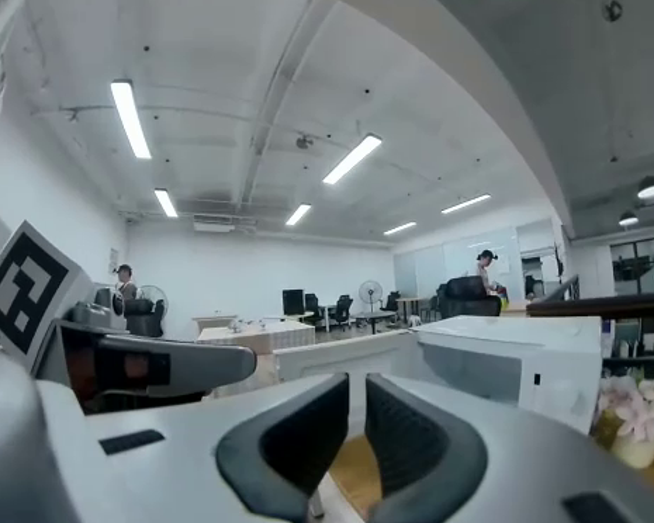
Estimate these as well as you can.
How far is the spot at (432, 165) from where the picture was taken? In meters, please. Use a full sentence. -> The distance from the camera to the spot at (432, 165) comes out to 3.2m.
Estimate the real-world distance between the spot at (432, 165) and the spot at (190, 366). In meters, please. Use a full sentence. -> The 3D distance between the spot at (432, 165) and the spot at (190, 366) comes to 4.0m.
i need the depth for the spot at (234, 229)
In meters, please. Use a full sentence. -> The image puts the spot at (234, 229) at a depth of 4.7m.
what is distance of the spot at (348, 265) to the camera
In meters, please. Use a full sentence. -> The distance from the camera to the spot at (348, 265) is 5.7m.
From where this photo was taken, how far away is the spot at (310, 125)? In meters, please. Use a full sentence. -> Along the camera's viewing axis, the spot at (310, 125) is 2.6m out.
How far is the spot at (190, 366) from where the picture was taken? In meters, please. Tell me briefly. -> The spot at (190, 366) sits 0.1m from the camera.
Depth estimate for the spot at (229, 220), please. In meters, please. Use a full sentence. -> The z-distance from the camera to the spot at (229, 220) is 4.6m.
